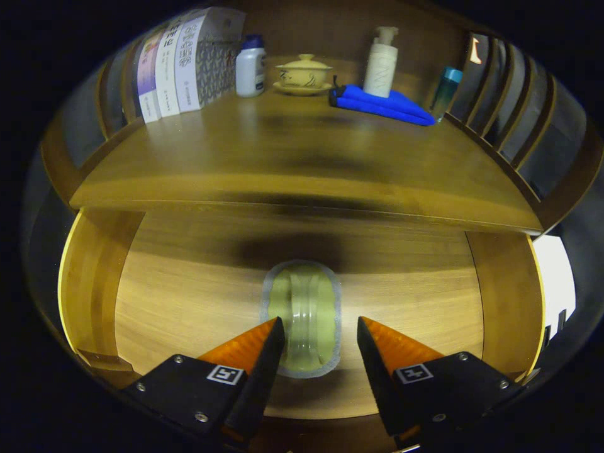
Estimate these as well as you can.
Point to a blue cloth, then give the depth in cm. (382,104), 20 cm
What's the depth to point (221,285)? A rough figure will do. Looks like 19 cm.
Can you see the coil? Nope.
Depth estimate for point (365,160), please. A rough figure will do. Estimated at 14 cm.
